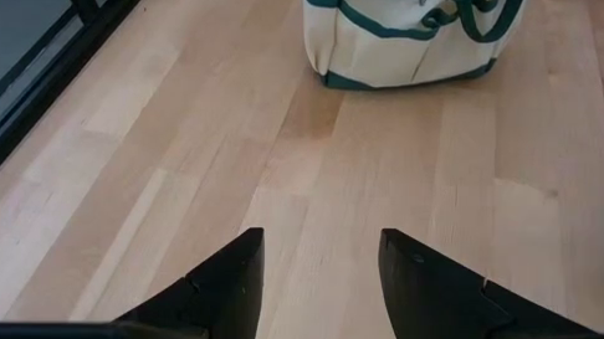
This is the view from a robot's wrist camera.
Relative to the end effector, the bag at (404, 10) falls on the right.
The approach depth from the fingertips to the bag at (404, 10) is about 24.0 cm.
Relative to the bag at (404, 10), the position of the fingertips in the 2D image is lower.
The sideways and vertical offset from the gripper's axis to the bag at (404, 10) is 8.3 cm to the right and 7.0 cm up.
